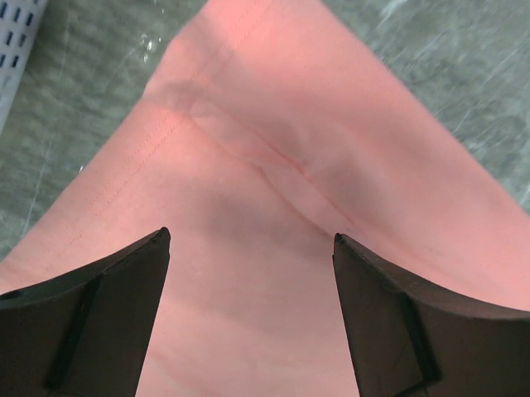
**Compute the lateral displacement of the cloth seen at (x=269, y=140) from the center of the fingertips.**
0.8 centimetres right.

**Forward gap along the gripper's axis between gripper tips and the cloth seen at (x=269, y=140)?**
About 6.9 centimetres.

